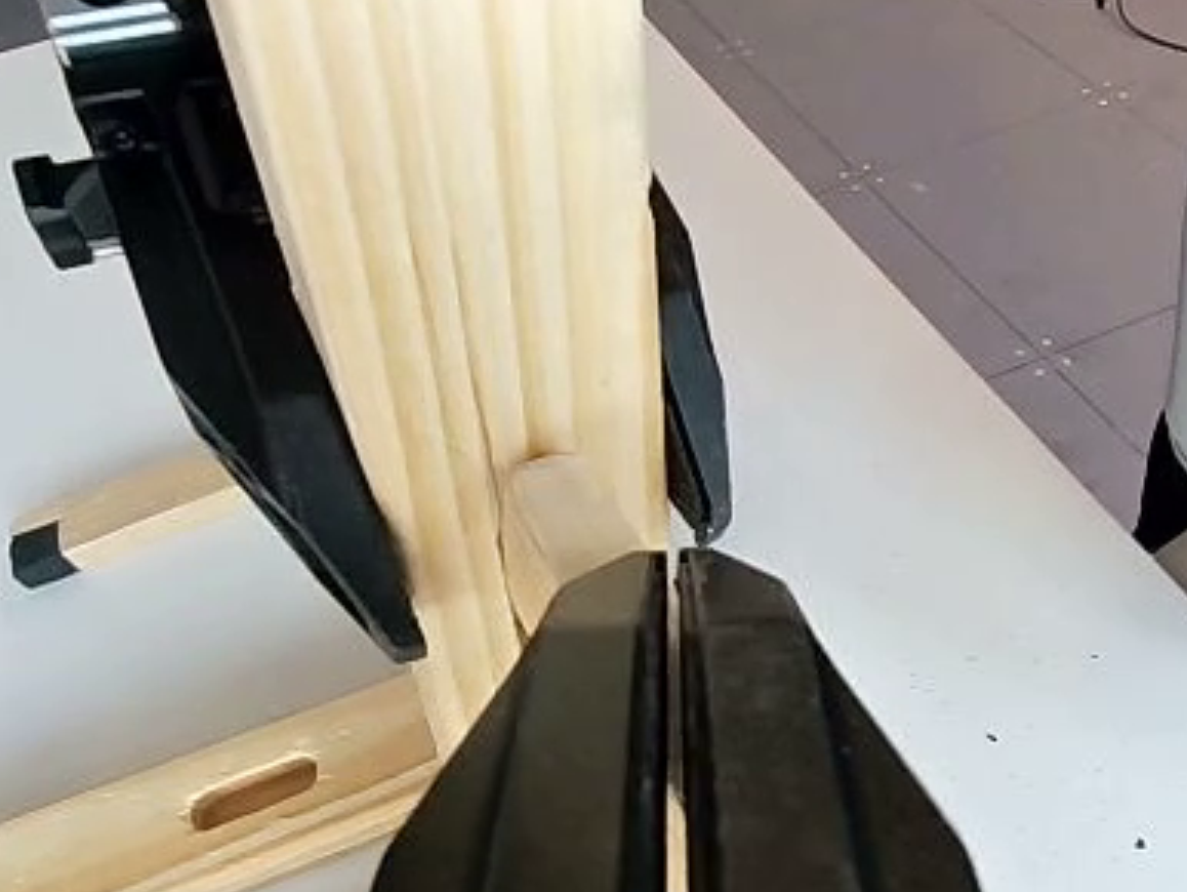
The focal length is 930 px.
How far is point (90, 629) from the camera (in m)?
0.283
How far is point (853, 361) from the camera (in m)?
0.328
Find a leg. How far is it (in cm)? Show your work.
Location: (416, 87)
Endpoints: (277, 236), (644, 130)
Apparent span = √((644 - 277)² + (236 - 130)²) = 382 px
Real span ≈ 4.1 cm
Depth = focal length × real span / apparent span = 930 × 4.1 / 382 = 10.0 cm
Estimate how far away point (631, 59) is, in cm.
9.7
